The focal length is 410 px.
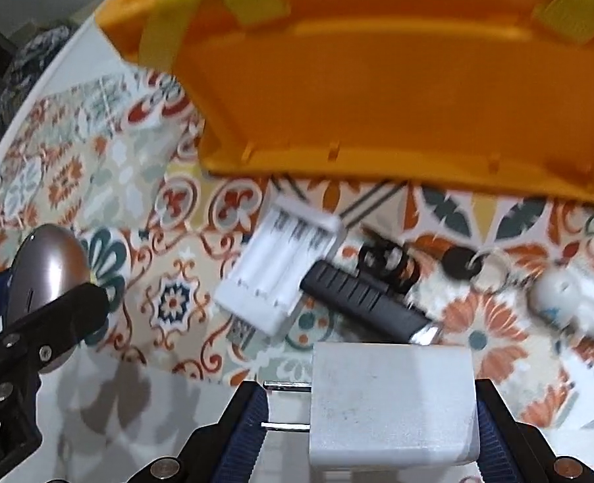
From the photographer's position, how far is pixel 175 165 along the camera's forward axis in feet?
1.009

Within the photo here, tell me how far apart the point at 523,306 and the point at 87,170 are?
0.374 m

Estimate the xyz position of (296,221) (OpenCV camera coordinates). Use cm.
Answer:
(0.0, -1.2, 24.0)

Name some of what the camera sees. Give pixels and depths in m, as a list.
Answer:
- charger (392,409): 0.097 m

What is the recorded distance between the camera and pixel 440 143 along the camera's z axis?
215 mm

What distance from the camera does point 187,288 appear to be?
0.837ft

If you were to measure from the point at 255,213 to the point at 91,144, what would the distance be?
0.225m

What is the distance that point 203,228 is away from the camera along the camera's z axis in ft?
0.893

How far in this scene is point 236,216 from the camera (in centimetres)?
26.7

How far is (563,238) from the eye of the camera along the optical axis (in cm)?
19.6

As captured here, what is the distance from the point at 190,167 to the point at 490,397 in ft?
0.871

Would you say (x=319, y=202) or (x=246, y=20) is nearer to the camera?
(x=246, y=20)

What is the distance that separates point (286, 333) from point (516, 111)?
0.167 meters

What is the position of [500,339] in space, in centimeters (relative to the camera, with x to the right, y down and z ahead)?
(10.4, 4.9, 18.5)

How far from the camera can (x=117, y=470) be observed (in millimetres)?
218

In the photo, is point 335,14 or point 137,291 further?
point 137,291

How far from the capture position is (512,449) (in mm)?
69

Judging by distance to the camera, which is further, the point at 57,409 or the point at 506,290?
the point at 57,409
